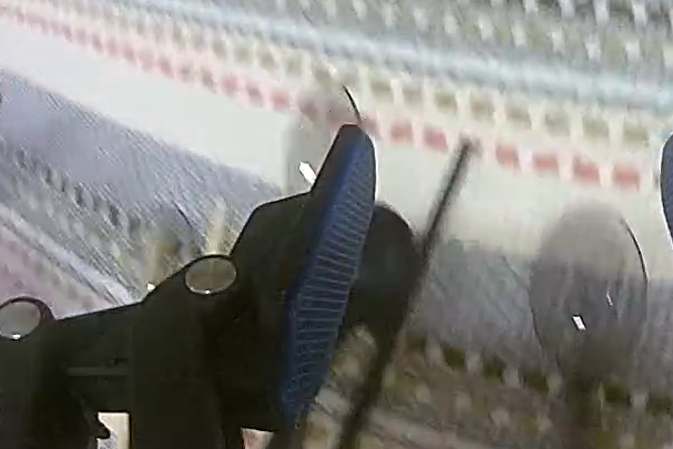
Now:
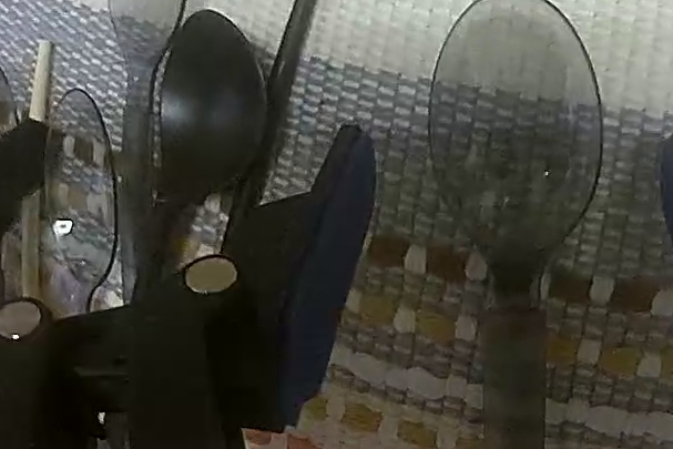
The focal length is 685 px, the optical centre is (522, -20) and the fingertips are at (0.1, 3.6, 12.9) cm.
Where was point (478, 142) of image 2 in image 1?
[563, 299]
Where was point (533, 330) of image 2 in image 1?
[591, 424]
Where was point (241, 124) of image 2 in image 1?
[399, 279]
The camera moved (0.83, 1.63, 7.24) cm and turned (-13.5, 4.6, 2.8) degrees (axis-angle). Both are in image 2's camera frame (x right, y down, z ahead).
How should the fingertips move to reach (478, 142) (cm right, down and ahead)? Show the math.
Match in image 1: (563, 299)
Lens distortion: too large to triangulate
Depth by eye ≈ 13.9 cm
Right of the camera = (x - centre x) · depth / focal length = (478 - 522) · 13.9 / 685 = -0.9 cm
Down from the camera = (y - centre y) · depth / focal length = (142 - (-20)) · 13.9 / 685 = 3.3 cm
Offset = (right, down, depth) - fingertips = (-0.9, 3.3, 13.9) - (0.1, 3.6, 12.9) = (-1.0, -0.3, 1.0) cm
Would the fingertips close on that exact spot? maybe
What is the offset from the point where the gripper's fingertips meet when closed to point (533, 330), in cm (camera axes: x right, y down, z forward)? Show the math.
Match in image 1: (591, 424)
Lens distortion: too large to triangulate
Depth by eye ≈ 12.9 cm
Right of the camera ≈ 0.2 cm
Down from the camera ≈ 7.3 cm
Offset = (right, down, depth) - fingertips = (0.2, 7.3, 12.9) - (0.1, 3.6, 12.9) = (0.1, 3.7, 0.0) cm
Would the fingertips close on that exact spot? no
